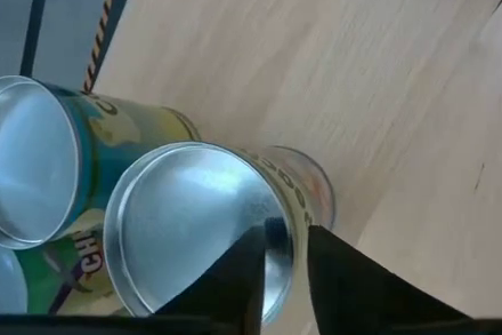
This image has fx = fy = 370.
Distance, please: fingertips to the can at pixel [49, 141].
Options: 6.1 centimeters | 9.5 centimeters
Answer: 9.5 centimeters
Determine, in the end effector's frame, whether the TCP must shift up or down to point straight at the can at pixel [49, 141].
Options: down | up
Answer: up
